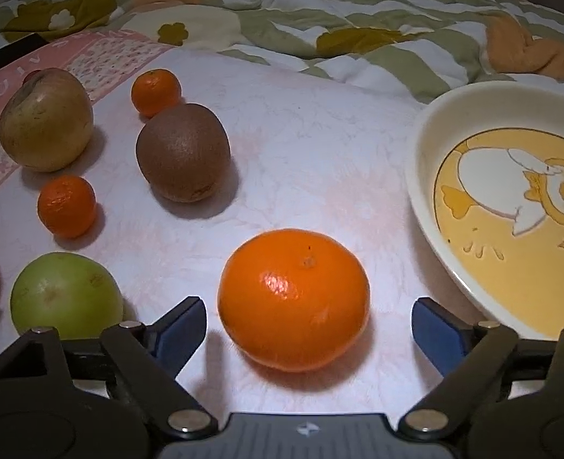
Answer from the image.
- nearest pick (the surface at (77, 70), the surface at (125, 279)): the surface at (125, 279)
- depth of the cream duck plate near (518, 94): 22.5 cm
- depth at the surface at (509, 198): 20.3 cm
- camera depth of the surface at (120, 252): 20.7 cm
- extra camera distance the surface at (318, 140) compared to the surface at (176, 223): 3.4 cm
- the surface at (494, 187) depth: 20.9 cm
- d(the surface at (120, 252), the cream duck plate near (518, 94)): 26.5 cm
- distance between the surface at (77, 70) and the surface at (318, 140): 27.3 cm
